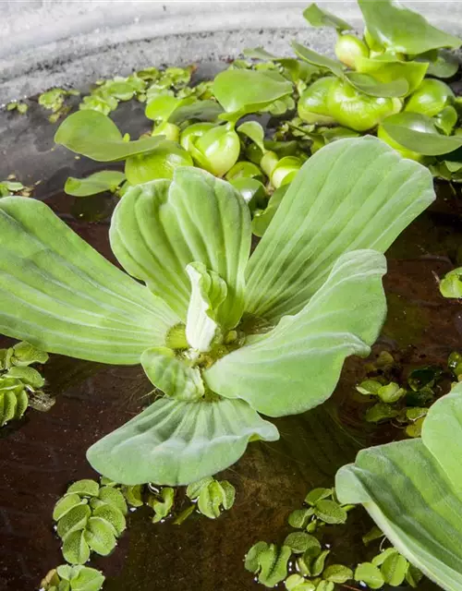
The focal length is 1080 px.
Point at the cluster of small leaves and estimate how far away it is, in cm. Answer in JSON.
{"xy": [317, 555], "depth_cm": 41.5}
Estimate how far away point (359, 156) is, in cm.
45.5
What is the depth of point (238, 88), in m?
0.55
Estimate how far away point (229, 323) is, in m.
0.45
